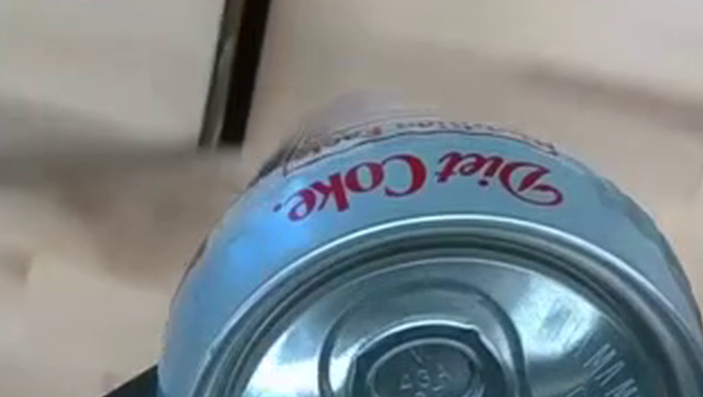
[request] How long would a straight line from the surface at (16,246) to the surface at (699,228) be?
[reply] around 30.1 centimeters
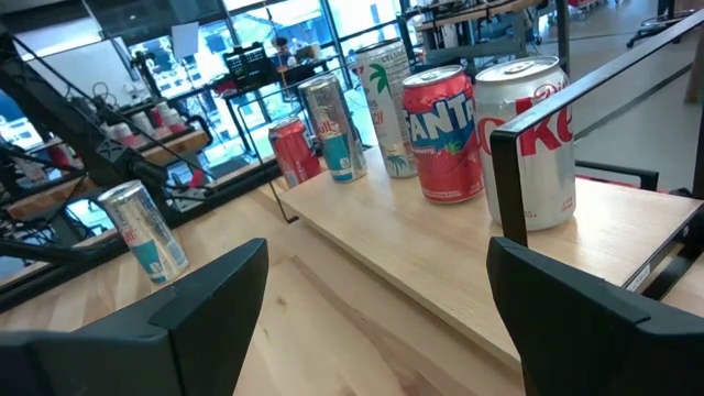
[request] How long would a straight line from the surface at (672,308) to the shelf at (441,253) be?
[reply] around 23.4 centimeters
